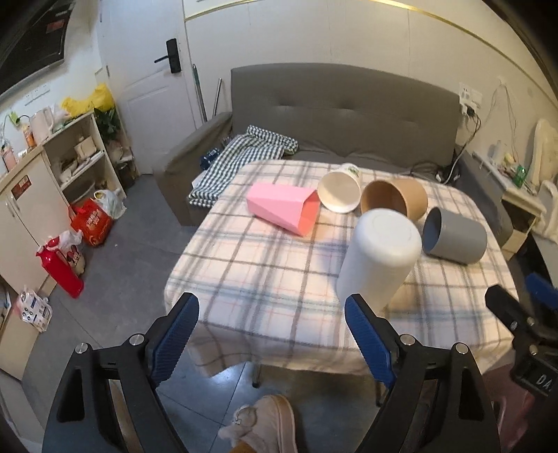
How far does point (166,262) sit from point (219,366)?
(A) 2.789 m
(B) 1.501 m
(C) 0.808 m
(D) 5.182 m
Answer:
(C) 0.808 m
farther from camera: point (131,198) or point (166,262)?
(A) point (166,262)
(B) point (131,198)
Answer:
(B) point (131,198)
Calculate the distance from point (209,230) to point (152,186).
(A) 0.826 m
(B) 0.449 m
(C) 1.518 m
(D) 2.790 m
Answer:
(C) 1.518 m
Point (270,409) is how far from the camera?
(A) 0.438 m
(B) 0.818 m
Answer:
(A) 0.438 m
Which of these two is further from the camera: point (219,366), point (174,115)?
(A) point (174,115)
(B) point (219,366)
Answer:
(A) point (174,115)
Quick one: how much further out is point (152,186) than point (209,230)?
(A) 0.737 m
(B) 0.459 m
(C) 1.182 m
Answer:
(C) 1.182 m
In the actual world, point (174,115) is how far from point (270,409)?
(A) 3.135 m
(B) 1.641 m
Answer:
(B) 1.641 m
